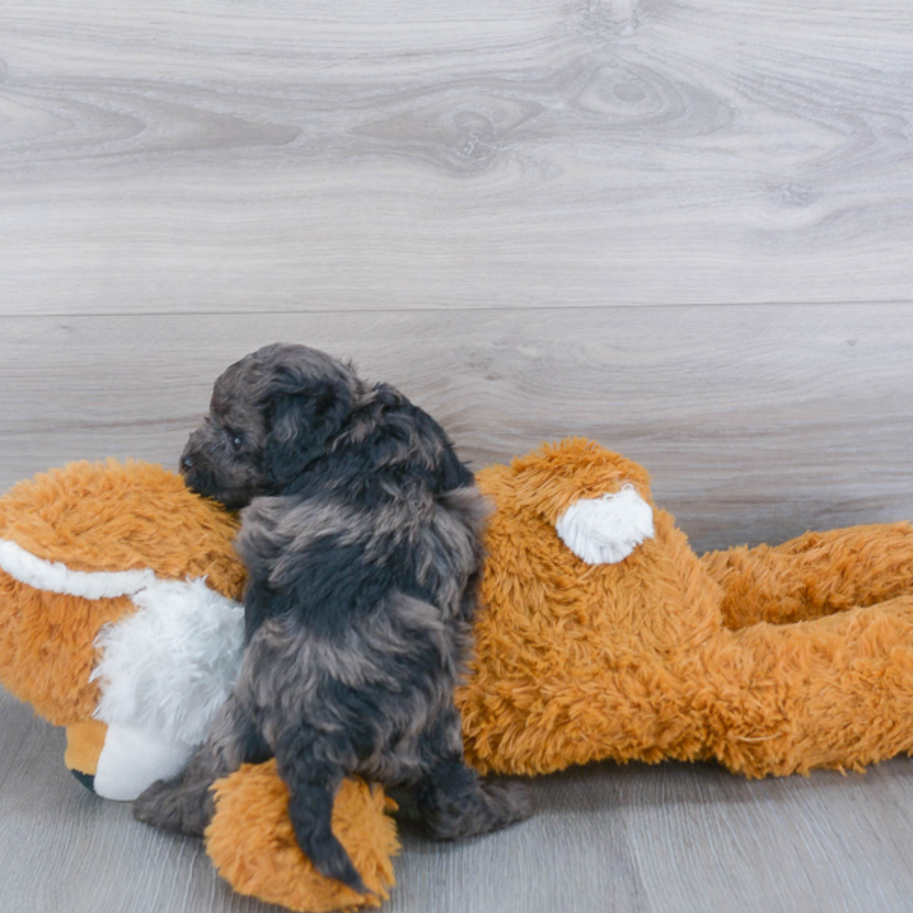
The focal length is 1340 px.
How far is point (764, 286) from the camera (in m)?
0.795
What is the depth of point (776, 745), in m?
0.664
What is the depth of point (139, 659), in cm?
64.4
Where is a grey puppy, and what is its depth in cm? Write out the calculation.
Pixel: (339, 603)
Opposite edges: (312, 349), (362, 889)
Apparent span = sqrt((362 - 312)^2 + (889 - 349)^2) = 542 px
Real span ≈ 25.0 cm
Depth = focal length * real span / apparent span = 1340 * 25.0 / 542 = 61.8 cm
